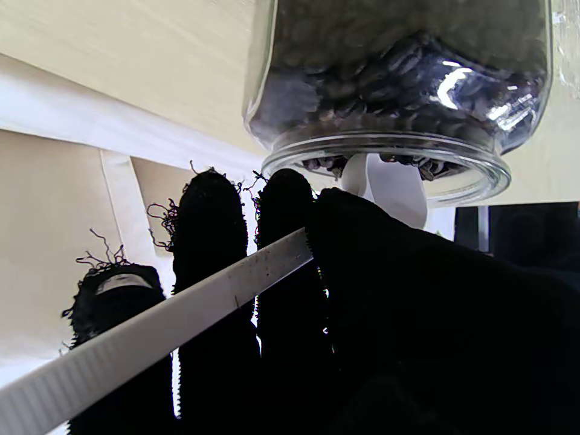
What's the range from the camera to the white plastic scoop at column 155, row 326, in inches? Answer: Roughly 2.9 inches
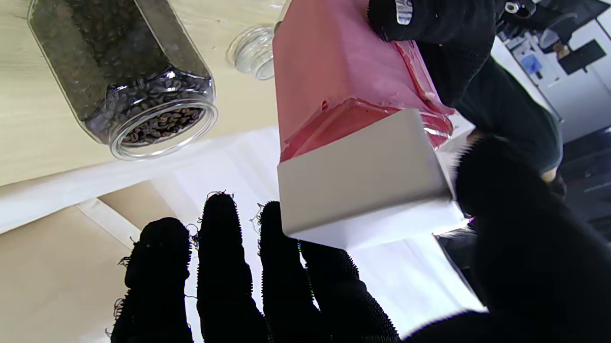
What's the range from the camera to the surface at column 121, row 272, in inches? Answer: Roughly 17.2 inches
